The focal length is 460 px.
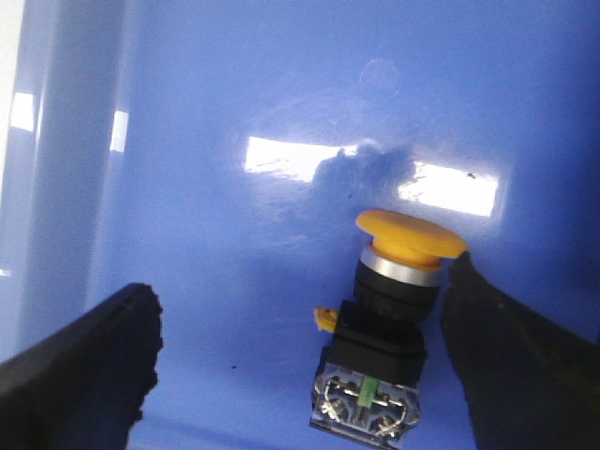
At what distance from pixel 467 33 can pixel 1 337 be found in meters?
0.21

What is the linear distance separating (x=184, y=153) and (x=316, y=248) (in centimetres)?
6.8

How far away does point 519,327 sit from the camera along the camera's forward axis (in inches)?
3.36

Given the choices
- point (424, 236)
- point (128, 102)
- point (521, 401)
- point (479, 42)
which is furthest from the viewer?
point (128, 102)

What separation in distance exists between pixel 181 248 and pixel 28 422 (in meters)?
0.13

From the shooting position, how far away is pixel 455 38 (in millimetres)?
174

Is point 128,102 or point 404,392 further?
point 128,102

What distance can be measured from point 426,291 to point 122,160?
133mm

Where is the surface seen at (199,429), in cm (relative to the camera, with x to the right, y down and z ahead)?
(-4.3, 9.6, 20.0)

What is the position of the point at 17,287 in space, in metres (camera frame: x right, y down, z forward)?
(-0.109, 0.031, 0.179)

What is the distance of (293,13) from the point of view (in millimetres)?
184

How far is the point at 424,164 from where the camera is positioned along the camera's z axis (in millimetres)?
178

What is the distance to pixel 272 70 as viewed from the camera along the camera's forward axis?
187 mm

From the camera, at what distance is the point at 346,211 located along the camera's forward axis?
0.605 ft

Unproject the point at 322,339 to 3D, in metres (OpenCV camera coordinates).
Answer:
(0.009, 0.054, 0.189)

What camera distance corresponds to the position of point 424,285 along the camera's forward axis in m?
0.15

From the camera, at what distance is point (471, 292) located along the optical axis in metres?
0.10

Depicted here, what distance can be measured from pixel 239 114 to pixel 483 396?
0.445 ft

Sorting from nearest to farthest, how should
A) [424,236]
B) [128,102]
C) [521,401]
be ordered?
[521,401], [424,236], [128,102]

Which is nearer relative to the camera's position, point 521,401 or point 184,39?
point 521,401

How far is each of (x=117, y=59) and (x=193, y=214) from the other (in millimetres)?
68

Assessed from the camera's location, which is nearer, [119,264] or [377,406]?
[377,406]

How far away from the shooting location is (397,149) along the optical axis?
18.0 centimetres
